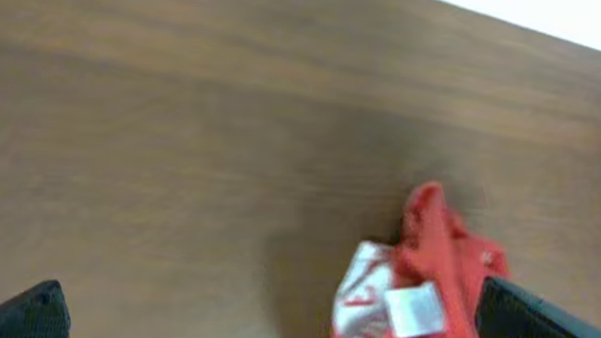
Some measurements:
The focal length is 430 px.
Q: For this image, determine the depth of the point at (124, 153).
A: ~328 mm.
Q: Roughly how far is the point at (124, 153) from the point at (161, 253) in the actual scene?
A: ~84 mm.
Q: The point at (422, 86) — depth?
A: ~460 mm.
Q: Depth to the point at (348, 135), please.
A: ~414 mm.
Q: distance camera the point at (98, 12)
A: ~333 mm.
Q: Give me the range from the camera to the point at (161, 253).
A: ~330 mm.
